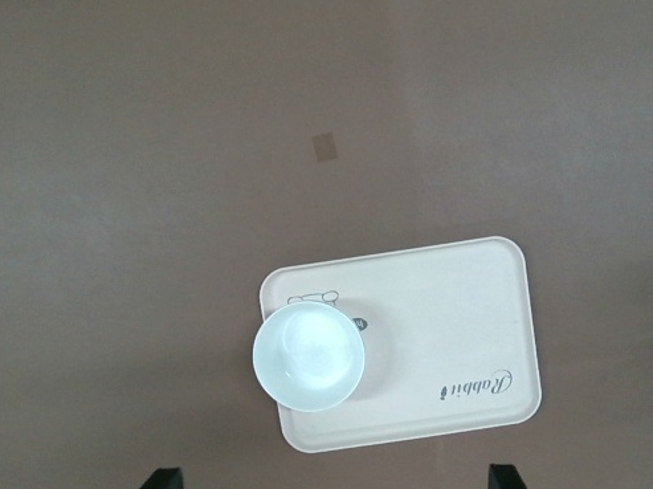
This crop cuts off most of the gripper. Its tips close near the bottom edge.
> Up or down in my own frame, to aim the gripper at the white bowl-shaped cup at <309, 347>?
down
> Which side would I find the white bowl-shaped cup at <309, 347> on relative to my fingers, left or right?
left
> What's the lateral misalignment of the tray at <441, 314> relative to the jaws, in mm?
right by 91
